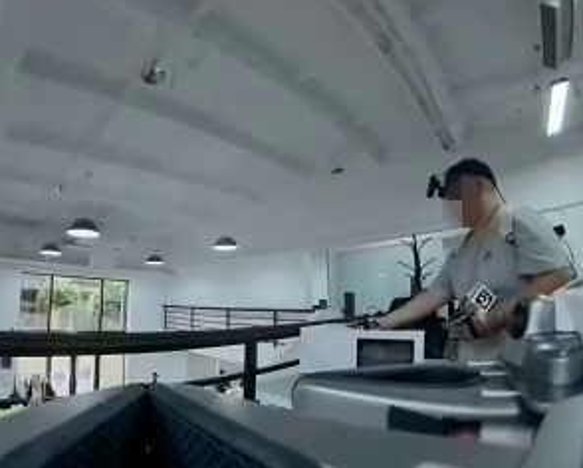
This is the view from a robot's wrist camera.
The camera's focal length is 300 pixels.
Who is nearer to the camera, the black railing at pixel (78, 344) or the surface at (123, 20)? the black railing at pixel (78, 344)
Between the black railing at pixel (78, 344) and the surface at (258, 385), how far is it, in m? 1.06m
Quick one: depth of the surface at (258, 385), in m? 1.58m
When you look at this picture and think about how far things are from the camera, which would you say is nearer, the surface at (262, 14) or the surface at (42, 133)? the surface at (262, 14)
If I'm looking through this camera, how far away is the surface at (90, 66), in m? 2.60m
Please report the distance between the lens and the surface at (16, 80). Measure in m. 2.29m
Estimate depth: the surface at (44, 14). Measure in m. 1.79m
